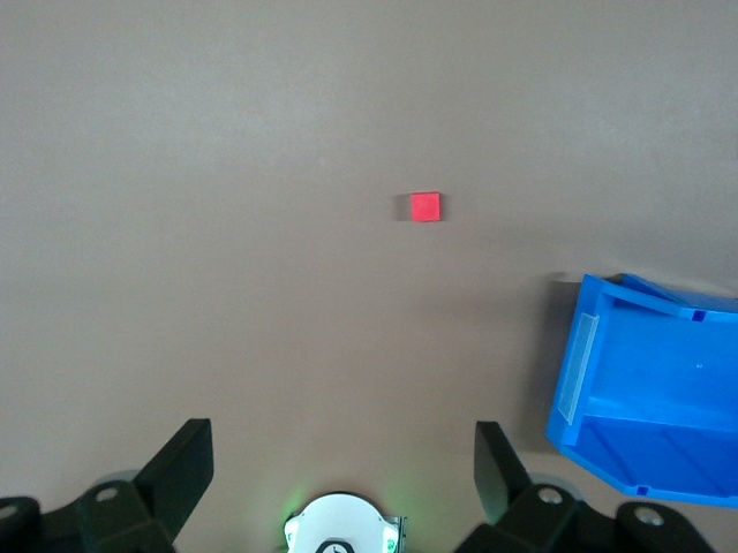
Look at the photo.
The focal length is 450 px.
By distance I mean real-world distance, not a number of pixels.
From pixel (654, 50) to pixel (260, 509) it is eighty-four centimetres.
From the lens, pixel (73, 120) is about fifty-eight centimetres away.
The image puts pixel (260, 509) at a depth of seventy-two centimetres.
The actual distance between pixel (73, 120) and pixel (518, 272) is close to sixty-two centimetres.
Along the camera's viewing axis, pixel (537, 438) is sixty-six centimetres out.
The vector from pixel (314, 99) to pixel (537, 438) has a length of fifty-seven centimetres.
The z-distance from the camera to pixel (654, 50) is fifty-two centimetres.
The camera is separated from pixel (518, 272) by sixty centimetres.
